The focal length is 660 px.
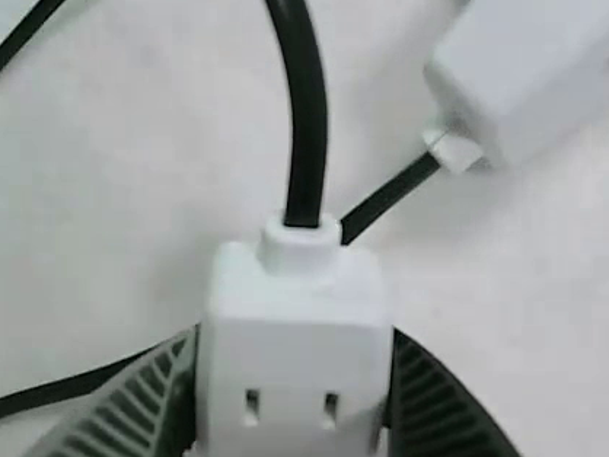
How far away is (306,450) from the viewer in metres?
0.10

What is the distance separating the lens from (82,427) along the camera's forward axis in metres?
0.09

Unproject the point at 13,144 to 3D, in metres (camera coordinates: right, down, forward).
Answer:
(-0.076, -0.022, 0.169)

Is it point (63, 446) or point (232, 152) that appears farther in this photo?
point (232, 152)

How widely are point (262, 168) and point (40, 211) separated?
60mm

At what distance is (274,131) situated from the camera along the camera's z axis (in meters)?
0.15

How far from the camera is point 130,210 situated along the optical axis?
0.15 m

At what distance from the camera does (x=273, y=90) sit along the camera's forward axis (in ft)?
0.49

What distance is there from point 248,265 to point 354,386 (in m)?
0.03

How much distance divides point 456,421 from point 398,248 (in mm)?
45

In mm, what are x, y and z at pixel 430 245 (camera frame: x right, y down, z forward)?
(25, 3, 132)

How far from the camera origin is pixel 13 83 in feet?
0.57

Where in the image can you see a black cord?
(305, 159)

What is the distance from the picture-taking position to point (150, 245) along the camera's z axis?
0.15m

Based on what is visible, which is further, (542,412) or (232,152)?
(232,152)

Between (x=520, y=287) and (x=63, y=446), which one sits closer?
(x=63, y=446)

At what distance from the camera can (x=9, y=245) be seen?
163 millimetres

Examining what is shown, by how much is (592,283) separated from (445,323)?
2.7cm
